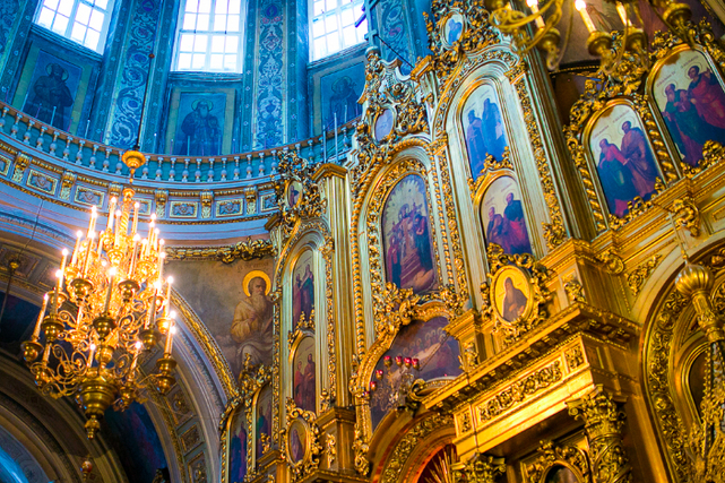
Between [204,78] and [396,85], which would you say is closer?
[396,85]

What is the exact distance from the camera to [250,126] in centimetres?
1533

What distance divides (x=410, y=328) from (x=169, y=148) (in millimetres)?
8022

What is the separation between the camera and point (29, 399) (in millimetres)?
15077

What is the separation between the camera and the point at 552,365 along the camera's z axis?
6999mm

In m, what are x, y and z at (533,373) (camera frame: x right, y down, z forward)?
(1.68, 1.30, 7.16)

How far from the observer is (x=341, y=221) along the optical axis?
1154 centimetres

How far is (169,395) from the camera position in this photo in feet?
43.6

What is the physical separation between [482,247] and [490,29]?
124 inches

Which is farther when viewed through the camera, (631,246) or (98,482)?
(98,482)

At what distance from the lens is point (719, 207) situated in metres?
6.60

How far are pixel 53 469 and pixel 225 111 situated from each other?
845 cm

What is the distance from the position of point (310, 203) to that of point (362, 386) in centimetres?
384

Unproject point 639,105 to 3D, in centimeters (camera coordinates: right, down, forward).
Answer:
(294, -144, 774)

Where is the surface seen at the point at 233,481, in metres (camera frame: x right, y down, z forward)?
(-2.13, 3.95, 11.82)

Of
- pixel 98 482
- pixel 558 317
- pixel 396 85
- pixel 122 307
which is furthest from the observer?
pixel 98 482

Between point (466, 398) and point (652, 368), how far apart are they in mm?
1902

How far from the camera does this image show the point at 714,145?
685cm

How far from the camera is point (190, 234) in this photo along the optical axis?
1384cm

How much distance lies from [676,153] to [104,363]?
6434mm

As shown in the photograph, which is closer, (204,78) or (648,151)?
(648,151)

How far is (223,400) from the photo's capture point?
12658 millimetres

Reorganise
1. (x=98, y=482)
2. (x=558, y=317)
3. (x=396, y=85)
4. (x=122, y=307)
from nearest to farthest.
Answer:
(x=558, y=317)
(x=122, y=307)
(x=396, y=85)
(x=98, y=482)
